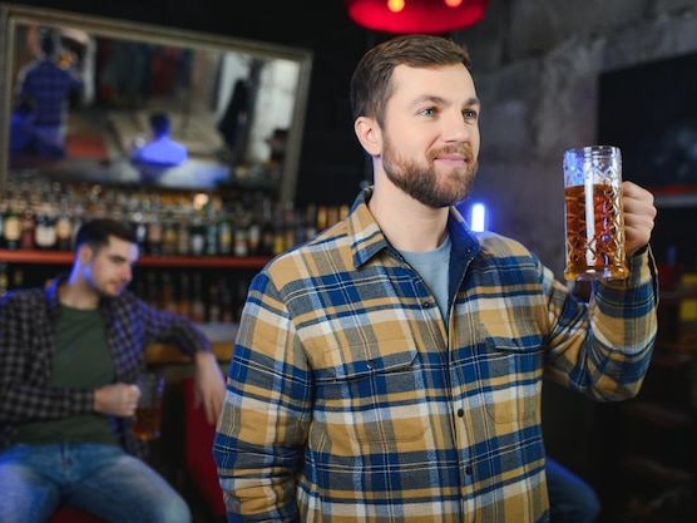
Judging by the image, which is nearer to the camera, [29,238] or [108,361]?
[108,361]

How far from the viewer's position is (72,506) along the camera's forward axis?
2.30 meters

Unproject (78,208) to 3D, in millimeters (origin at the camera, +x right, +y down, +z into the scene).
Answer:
(-1751, -341, 4533)

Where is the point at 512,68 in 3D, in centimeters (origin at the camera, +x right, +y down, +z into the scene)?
(116, -137, 501)

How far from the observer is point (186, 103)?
4.88 metres

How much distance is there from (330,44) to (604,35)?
2142 mm

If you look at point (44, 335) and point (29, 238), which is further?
point (29, 238)

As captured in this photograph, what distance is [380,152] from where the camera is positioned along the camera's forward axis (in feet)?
4.53

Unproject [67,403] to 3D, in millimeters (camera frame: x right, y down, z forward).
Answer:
(-954, 480, 2370)

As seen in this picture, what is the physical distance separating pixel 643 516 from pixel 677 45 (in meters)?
2.36

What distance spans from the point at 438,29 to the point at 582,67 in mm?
2284

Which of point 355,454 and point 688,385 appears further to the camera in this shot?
point 688,385

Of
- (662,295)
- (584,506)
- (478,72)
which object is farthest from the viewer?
(478,72)

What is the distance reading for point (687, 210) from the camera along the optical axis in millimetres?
3528

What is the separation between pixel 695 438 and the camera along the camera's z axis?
3.06m

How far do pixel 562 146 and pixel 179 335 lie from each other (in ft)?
9.36

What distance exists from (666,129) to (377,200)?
2.86m

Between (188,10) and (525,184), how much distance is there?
264 cm

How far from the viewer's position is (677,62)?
3.66 metres

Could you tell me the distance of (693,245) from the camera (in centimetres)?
350

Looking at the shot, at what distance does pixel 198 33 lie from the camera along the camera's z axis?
4.75m

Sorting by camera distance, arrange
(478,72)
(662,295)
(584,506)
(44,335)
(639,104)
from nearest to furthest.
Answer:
(584,506)
(44,335)
(662,295)
(639,104)
(478,72)

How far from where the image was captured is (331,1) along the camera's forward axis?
214 inches
